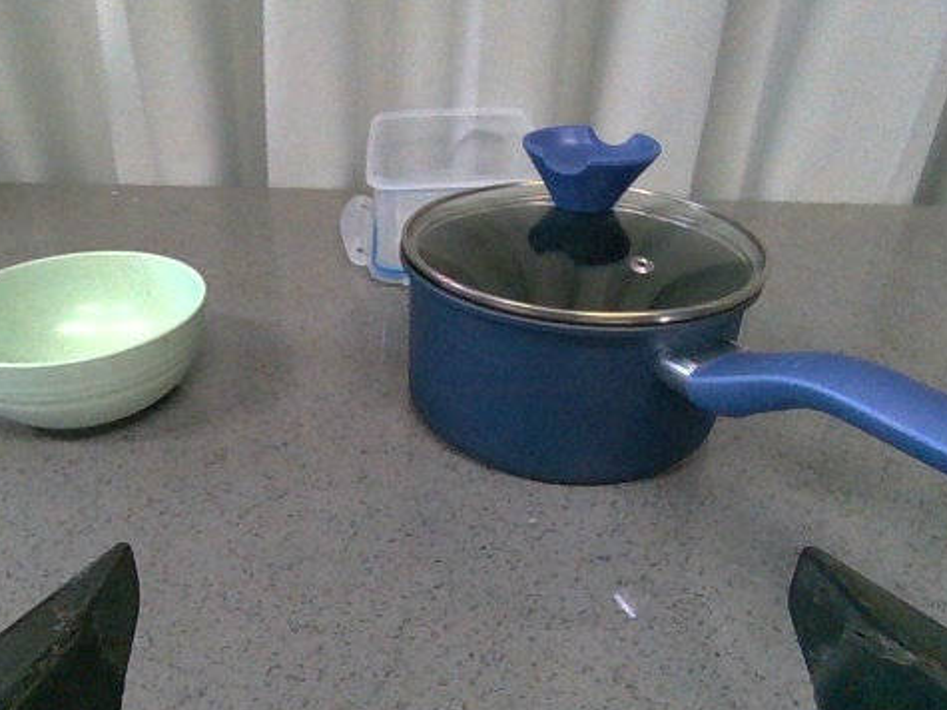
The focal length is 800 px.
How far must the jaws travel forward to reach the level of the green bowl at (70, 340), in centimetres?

33.3 centimetres

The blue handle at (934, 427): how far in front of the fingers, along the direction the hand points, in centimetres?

12.3 centimetres

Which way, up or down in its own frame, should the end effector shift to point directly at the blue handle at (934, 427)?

Down

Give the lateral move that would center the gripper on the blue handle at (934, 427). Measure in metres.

Right 0.156 metres

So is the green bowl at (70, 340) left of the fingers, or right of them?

Left

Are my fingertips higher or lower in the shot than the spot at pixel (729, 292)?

Lower

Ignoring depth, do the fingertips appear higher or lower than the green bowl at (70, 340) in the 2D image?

Lower

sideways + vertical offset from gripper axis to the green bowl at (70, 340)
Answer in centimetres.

Left 19.0 centimetres, then down 13.5 centimetres

